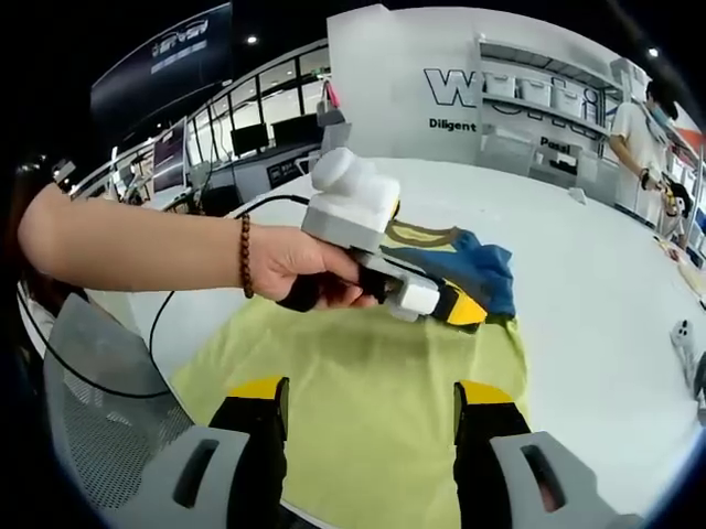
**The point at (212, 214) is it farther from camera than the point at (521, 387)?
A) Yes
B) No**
A

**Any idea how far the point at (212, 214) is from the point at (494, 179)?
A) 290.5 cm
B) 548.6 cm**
A

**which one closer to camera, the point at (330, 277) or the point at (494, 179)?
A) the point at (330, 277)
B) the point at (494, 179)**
A

